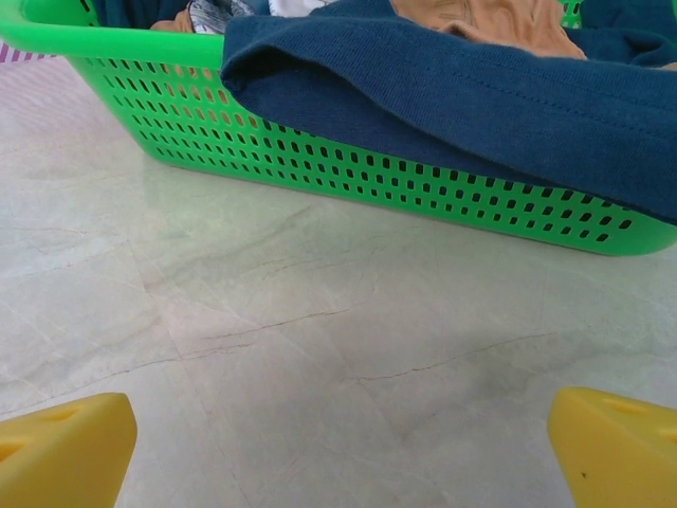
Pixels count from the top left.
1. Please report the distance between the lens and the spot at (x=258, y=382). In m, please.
roughly 0.167 m
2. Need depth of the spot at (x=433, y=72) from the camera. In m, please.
roughly 0.127 m
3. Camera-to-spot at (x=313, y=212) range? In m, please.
roughly 0.228 m
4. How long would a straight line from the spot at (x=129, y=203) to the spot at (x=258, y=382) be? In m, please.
roughly 0.144 m
